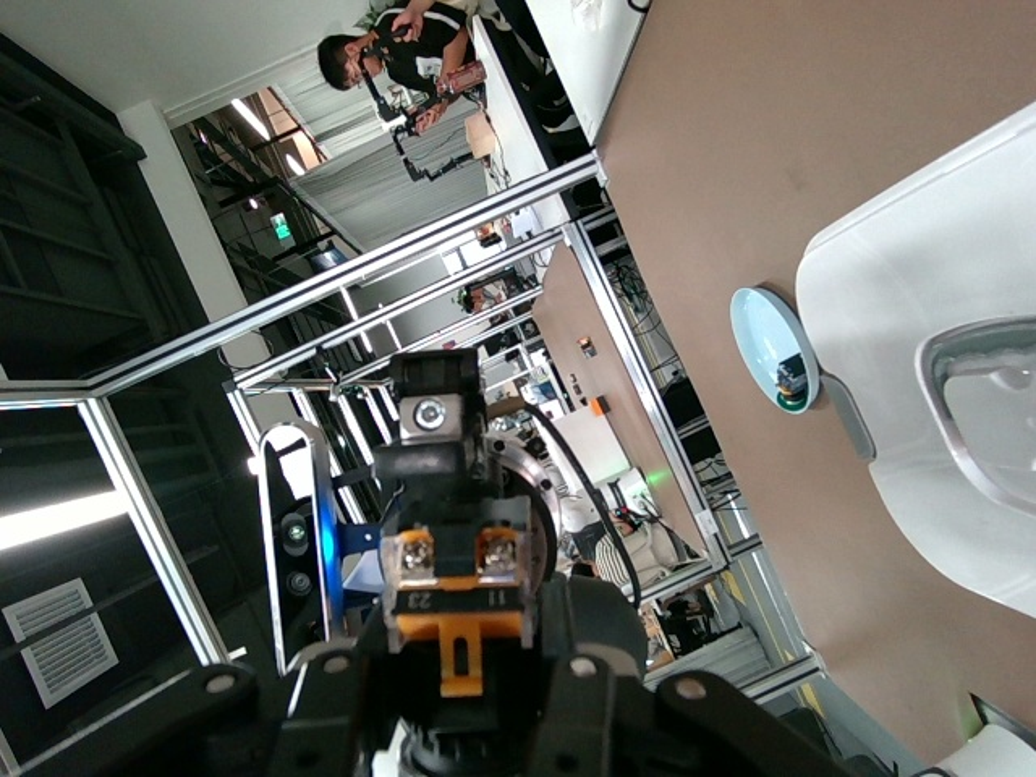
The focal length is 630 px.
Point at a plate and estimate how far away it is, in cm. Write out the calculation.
Pixel: (771, 339)
Edges: (745, 288), (805, 408)
Size in the image = sqrt((805 - 745)**2 + (408 - 288)**2) = 134 px
Physical size ~ 17.5 cm
Depth = focal length * physical size / size in the image = 630 * 17.5 / 134 = 82.3 cm
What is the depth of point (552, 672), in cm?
11.6
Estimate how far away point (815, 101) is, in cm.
55.8
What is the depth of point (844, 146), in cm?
54.8
